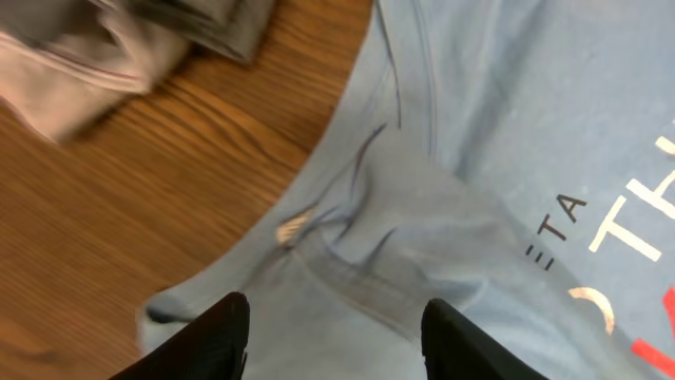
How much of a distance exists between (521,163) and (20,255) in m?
0.268

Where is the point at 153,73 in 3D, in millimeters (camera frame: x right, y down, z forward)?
(-81, -51, 148)

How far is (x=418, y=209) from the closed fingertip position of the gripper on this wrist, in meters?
0.085

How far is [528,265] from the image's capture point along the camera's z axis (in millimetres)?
164

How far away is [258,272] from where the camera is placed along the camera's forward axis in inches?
6.94

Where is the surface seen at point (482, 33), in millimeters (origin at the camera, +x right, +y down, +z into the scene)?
(71, -78, 169)

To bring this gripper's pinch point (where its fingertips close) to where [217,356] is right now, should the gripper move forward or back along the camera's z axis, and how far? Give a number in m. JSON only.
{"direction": "back", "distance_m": 0.021}

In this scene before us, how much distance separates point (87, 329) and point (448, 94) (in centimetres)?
22.8

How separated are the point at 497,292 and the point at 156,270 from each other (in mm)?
175

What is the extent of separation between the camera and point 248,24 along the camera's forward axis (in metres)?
0.145

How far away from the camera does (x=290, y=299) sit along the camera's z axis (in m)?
0.174

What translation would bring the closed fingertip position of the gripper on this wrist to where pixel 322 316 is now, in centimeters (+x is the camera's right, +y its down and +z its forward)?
(-0.8, 3.0, 7.8)

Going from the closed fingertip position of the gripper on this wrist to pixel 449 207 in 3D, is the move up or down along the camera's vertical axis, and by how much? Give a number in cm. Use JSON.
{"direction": "up", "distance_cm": 2.6}

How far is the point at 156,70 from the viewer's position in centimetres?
14.8

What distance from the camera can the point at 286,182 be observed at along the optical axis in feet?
0.582

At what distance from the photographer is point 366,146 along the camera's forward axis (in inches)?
6.81

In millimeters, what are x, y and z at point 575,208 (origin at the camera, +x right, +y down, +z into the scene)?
(118, 9, 169)

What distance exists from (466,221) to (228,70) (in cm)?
14.3

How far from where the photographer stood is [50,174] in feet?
0.599

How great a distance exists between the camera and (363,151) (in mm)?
173

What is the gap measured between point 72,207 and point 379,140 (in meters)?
0.167

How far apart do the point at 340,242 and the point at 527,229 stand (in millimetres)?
94
